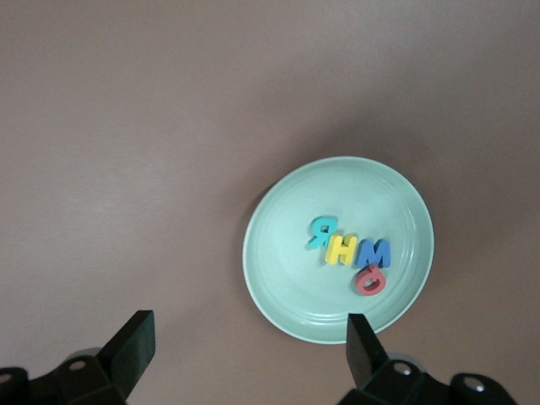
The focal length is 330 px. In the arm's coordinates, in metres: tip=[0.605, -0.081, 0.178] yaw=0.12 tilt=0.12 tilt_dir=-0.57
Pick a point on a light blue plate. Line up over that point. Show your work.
Light blue plate: at (305, 294)
Spot straight below the gripper: (246, 244)
Gap right in the picture ≈ 0.062 m
Gap up in the picture ≈ -0.069 m
Picture right, in the arm's axes = (cos(yaw), sin(yaw)) = (cos(0.12), sin(0.12)) = (0.993, 0.120)
Picture up, in the arm's axes = (-sin(yaw), cos(yaw)) = (-0.120, 0.993)
Move = gap right · picture right + gap up · picture up = 0.062 · (0.993, 0.120) + (-0.069) · (-0.120, 0.993) = (0.070, -0.061) m
New position = tip + move = (0.605, -0.081) + (0.070, -0.061) = (0.675, -0.142) m
Length of the move = √(0.070² + (-0.061)²) = 0.093 m
Lined up to begin with (within 0.02 m)? 0.093 ≥ 0.02, so no
